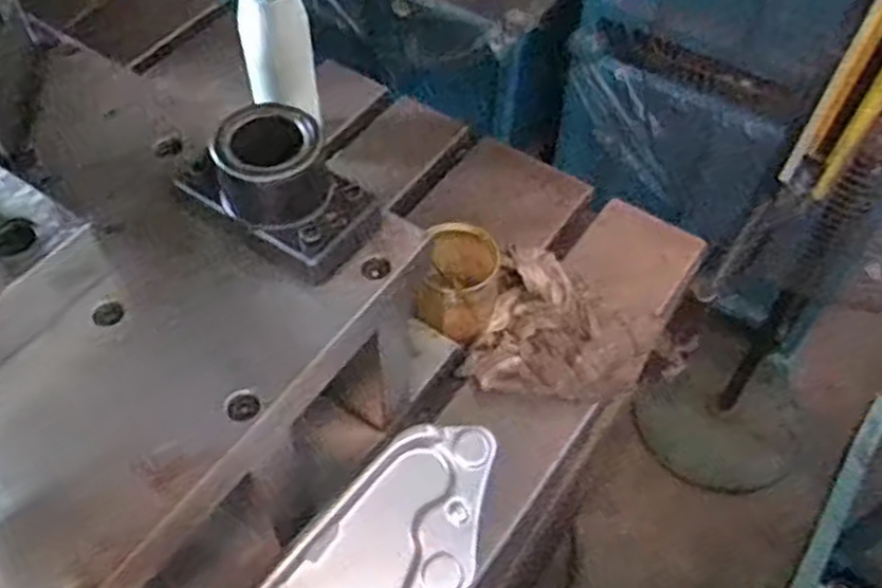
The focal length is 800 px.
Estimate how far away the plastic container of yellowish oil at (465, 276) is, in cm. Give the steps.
Edge pixels: (459, 222), (460, 345)
Actual size ≈ 11.8 cm
Size in the image = sqrt((460 - 459)^2 + (345 - 222)^2) = 123 px
Depth = focal length * actual size / size in the image = 800 * 11.8 / 123 = 76.7 cm
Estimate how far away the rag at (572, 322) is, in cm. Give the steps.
Edge pixels: (492, 309), (643, 370)
Actual size ≈ 15.9 cm
Size in the image = sqrt((643 - 492)^2 + (370 - 309)^2) = 163 px
Depth = focal length * actual size / size in the image = 800 * 15.9 / 163 = 78.0 cm
